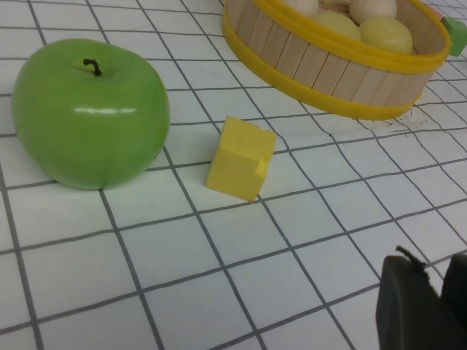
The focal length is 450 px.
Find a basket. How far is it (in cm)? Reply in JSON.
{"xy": [362, 81], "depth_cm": 37.0}
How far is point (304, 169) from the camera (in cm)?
32.8
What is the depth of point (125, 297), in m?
0.216
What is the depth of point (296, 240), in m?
0.277
